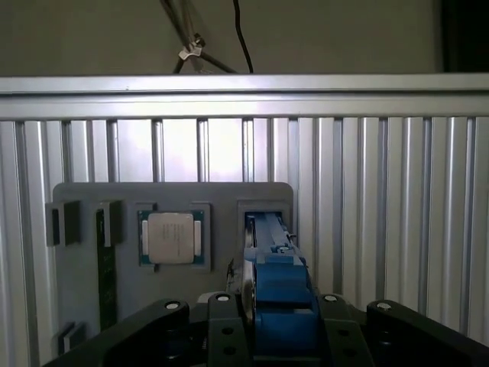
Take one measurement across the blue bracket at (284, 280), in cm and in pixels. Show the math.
Actual size ≈ 2.1 cm
Endpoints: (255, 284), (310, 278)
Size in pixels = sqrt((310 - 255)^2 + (284 - 278)^2) = 55 px
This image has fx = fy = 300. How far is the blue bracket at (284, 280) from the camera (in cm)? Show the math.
Depth = focal length * actual size / size in pixels = 300 * 2.1 / 55 = 11.5 cm
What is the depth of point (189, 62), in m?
0.863
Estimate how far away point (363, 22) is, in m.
1.104
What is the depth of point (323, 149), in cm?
27.4
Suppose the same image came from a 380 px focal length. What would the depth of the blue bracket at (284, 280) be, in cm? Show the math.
Depth = focal length * actual size / size in pixels = 380 * 2.1 / 55 = 14.5 cm
